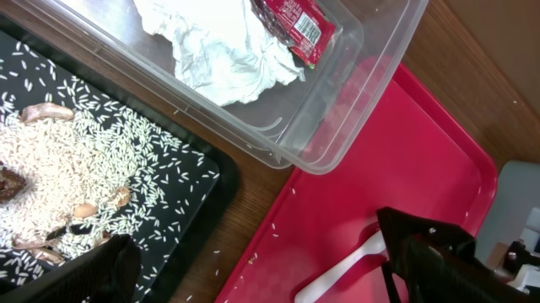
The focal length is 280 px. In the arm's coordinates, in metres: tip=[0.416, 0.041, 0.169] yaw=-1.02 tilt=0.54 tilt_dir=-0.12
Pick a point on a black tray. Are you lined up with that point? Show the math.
Black tray: at (214, 190)
Going straight down, the gripper lands at: (204, 179)
Offset right in the image ≈ 0.011 m
Offset up in the image ≈ -0.011 m
Image right, in the arm's axes = (cos(yaw), sin(yaw)) = (cos(-1.02), sin(-1.02)) = (0.523, -0.852)
Image up, in the arm's axes = (-sin(yaw), cos(yaw)) = (0.852, 0.523)
Move = offset right × image right + offset up × image up = 0.011 × (0.523, -0.852) + (-0.011) × (0.852, 0.523) = (-0.004, -0.015) m
Target = tip + move = (0.416, 0.041) + (-0.004, -0.015) = (0.412, 0.026) m
Distance to move = √((-0.004)² + (-0.015)²) = 0.016 m
Lined up (within 0.02 m)? 0.016 < 0.02, so yes
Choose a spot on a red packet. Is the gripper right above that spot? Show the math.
Red packet: at (308, 26)
Going straight down, the gripper lands at: (204, 179)
Offset right in the image ≈ 0.098 m
Offset up in the image ≈ 0.151 m
Image right, in the arm's axes = (cos(yaw), sin(yaw)) = (cos(-1.02), sin(-1.02)) = (0.523, -0.852)
Image up, in the arm's axes = (-sin(yaw), cos(yaw)) = (0.852, 0.523)
Move = offset right × image right + offset up × image up = 0.098 × (0.523, -0.852) + 0.151 × (0.852, 0.523) = (0.180, -0.005) m
Target = tip + move = (0.416, 0.041) + (0.180, -0.005) = (0.596, 0.036) m
Distance to move = √(0.180² + (-0.005)²) = 0.180 m
Lined up (within 0.02 m)? 0.180 ≥ 0.02, so no
